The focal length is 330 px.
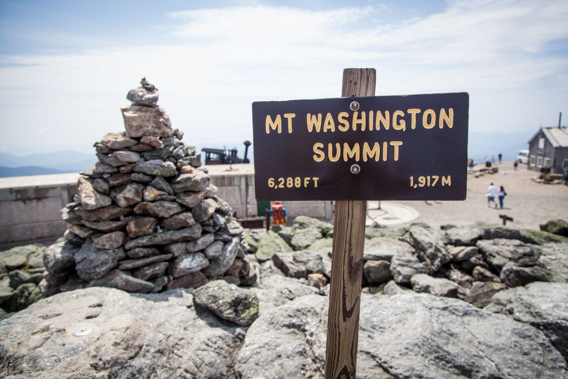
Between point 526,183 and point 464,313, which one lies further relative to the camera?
point 526,183

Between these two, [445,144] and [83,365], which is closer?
[445,144]

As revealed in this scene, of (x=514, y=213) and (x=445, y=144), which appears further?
(x=514, y=213)

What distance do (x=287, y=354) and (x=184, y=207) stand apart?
4240 millimetres

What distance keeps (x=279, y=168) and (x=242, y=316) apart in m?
3.08

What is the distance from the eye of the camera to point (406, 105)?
9.12 feet

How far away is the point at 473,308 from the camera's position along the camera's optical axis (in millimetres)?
5066

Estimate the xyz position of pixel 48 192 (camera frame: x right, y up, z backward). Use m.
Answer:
(-13.51, -0.18, -19.11)

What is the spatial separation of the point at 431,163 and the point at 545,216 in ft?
75.5

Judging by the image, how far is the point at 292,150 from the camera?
291 cm

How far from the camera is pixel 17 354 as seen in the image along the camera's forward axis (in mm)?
3828

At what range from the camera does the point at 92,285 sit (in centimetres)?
649

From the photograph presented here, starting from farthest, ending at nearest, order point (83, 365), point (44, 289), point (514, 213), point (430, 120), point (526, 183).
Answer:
point (526, 183) > point (514, 213) > point (44, 289) > point (83, 365) > point (430, 120)

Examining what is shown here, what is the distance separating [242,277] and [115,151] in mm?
4015

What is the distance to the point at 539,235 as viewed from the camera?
11633mm

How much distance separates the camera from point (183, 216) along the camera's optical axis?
714cm

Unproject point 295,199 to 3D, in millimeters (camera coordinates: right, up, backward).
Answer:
(106, -90, -2977)

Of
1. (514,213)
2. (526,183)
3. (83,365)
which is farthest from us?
(526,183)

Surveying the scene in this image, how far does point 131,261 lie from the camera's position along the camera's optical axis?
22.0 ft

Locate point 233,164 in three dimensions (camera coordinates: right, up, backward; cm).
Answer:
(-400, 201, -2659)

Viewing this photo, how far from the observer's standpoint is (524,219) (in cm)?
1986

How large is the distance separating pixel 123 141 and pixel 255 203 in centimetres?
1491

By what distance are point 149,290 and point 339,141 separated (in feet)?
16.9
